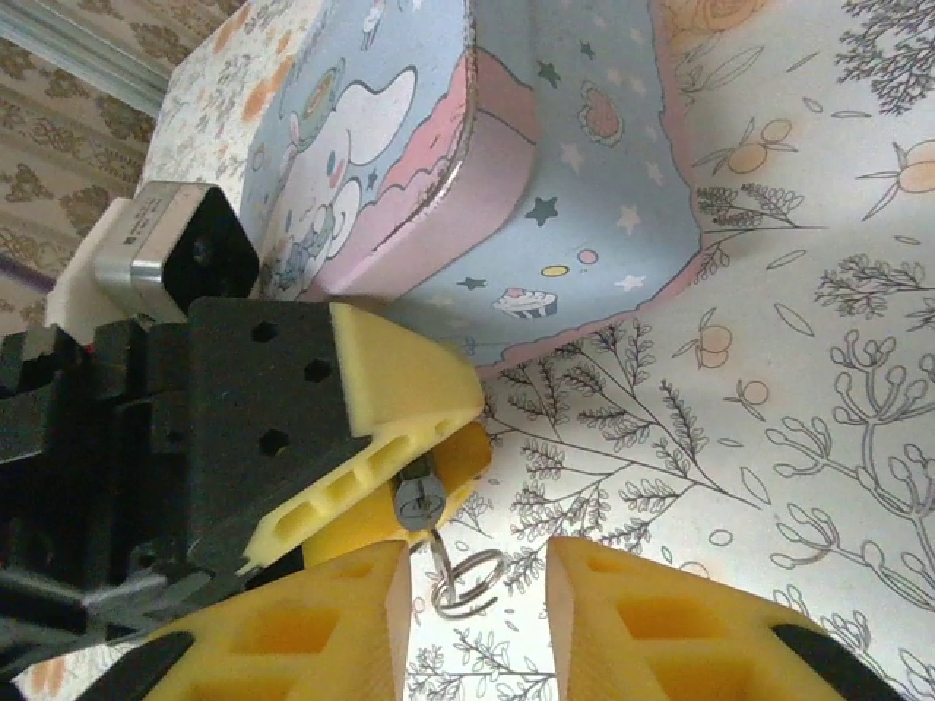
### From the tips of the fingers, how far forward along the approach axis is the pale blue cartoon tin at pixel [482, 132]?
4.0 centimetres

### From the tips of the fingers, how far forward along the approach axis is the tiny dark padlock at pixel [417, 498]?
4.1 centimetres

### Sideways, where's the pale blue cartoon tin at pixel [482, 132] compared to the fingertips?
right 0.1 centimetres

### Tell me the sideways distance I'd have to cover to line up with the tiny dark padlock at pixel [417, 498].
left 1.4 centimetres

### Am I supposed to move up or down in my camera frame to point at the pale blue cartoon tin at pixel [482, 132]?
up

